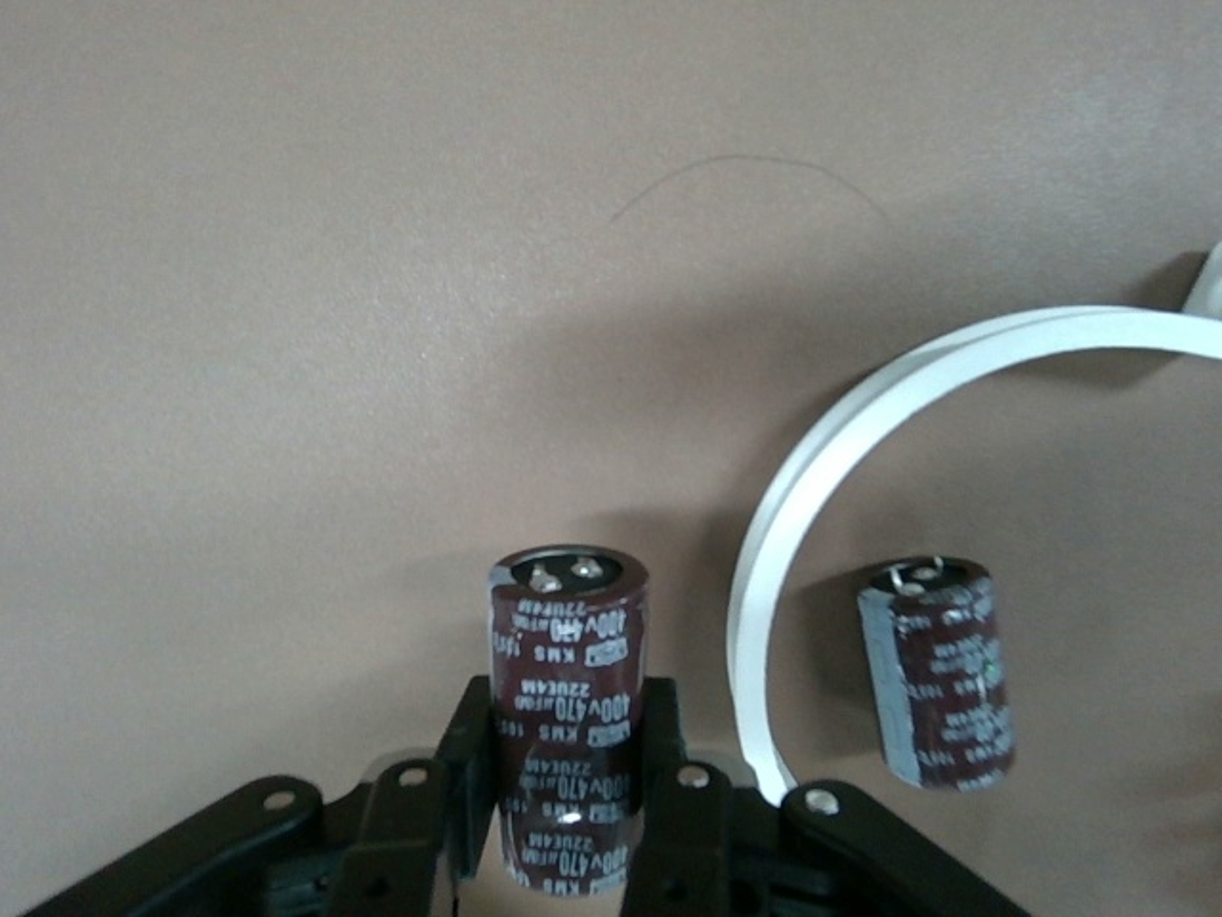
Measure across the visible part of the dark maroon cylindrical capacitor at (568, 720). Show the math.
Actual span ~ 2.7 cm
Opposite edges: (495, 720), (640, 720)
Span in pixels = 640 - 495 = 145 px
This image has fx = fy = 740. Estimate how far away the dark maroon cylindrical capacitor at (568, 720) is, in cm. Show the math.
Distance = focal length * actual span / span in pixels = 740 * 2.7 / 145 = 13.8 cm
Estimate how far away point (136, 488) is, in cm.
19.4
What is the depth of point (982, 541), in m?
0.184
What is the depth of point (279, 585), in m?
0.196
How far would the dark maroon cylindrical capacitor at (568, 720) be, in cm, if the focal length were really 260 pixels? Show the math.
Distance = focal length * actual span / span in pixels = 260 * 2.7 / 145 = 4.8 cm
